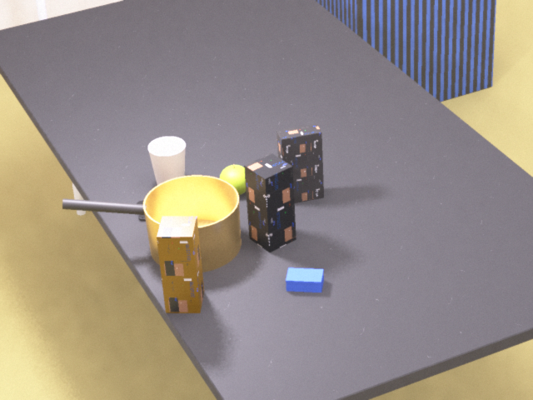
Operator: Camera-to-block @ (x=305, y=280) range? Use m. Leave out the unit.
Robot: 2.68
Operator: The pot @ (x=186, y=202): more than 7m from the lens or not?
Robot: No
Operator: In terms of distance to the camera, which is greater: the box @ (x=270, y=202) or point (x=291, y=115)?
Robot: point (x=291, y=115)
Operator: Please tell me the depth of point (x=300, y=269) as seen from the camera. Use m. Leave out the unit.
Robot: 2.71
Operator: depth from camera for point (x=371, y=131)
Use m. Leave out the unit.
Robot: 3.20
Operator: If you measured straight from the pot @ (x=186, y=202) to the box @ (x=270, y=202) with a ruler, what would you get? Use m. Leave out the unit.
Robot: 0.24
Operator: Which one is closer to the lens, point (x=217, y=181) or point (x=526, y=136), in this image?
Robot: point (x=217, y=181)
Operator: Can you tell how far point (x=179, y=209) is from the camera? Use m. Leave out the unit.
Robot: 2.90
